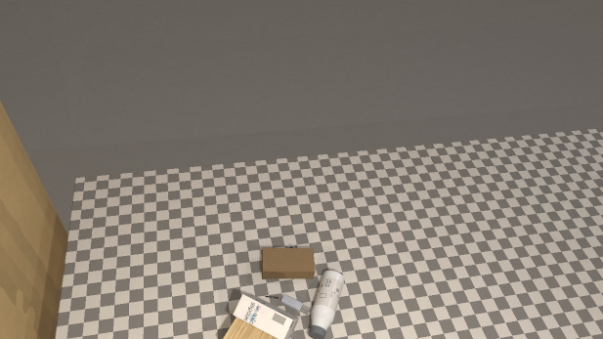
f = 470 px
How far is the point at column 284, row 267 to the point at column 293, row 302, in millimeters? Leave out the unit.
69
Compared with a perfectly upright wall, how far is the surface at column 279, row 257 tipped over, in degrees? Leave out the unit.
90
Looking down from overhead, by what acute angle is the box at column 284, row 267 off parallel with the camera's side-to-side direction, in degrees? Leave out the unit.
4
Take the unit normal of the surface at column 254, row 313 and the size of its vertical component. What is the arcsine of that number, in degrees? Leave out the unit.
61
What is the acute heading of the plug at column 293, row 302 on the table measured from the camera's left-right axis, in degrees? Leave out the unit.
26
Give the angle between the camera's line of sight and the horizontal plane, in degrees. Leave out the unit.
48
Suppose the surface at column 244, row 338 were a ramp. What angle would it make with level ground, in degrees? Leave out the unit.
0
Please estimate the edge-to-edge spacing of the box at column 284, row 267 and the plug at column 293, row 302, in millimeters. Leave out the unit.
38
